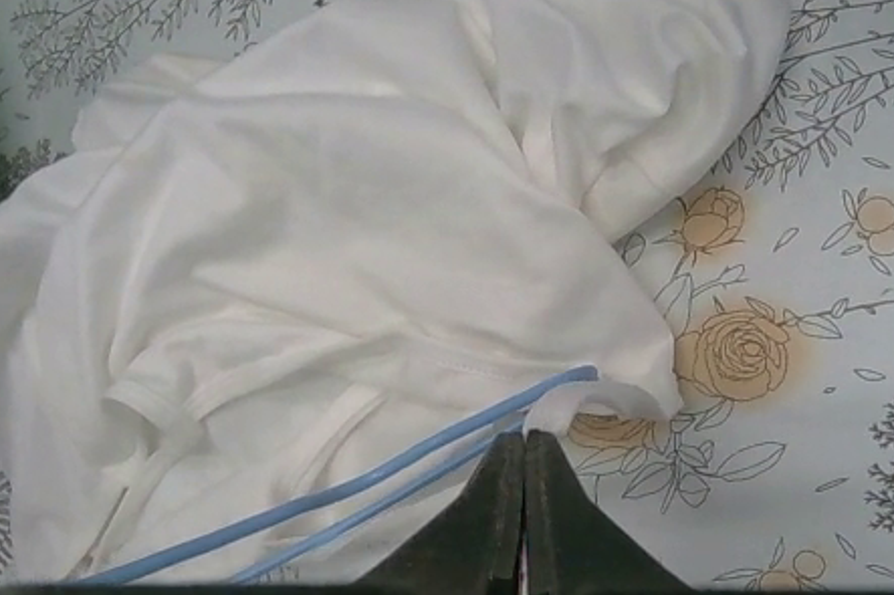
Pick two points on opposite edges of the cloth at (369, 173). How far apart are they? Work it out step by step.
Real size ≈ 13.6 cm
Opposite edges: (325, 8), (438, 428)
Size in the image = sqrt((438 - 325)^2 + (428 - 8)^2) = 435 px
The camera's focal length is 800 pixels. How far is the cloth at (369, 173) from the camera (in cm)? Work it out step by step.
Distance = focal length * real size / size in the image = 800 * 13.6 / 435 = 25.0 cm
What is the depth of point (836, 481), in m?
0.217
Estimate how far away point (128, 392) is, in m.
0.278
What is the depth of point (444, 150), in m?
0.220
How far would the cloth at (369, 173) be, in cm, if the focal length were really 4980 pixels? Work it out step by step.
Distance = focal length * real size / size in the image = 4980 * 13.6 / 435 = 155.7 cm
